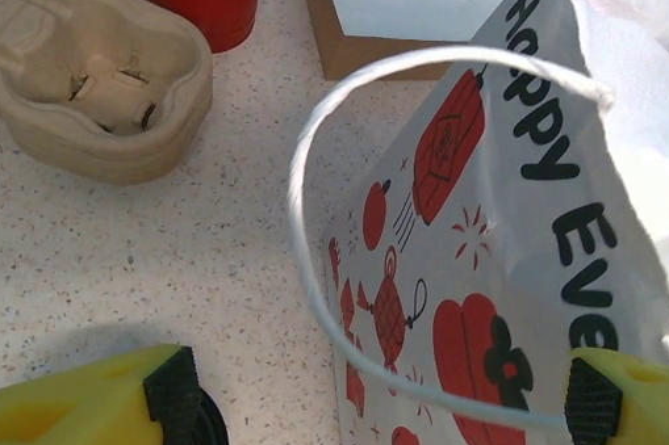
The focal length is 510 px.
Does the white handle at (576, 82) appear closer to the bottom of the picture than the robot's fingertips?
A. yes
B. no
B

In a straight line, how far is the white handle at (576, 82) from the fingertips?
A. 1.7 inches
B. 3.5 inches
B

